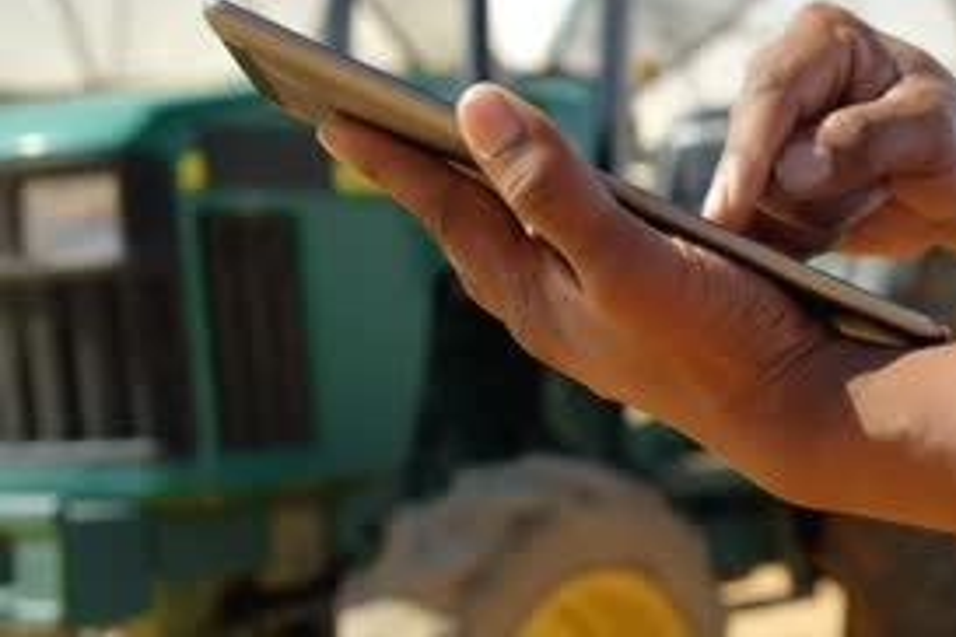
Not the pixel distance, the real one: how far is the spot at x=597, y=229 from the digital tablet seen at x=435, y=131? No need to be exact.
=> 0.05 m
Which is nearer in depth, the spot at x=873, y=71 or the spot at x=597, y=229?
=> the spot at x=597, y=229
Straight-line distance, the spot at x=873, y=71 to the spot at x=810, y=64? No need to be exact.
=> 0.03 m
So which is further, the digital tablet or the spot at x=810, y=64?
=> the spot at x=810, y=64
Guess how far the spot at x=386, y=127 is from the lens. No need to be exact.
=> 0.97 m
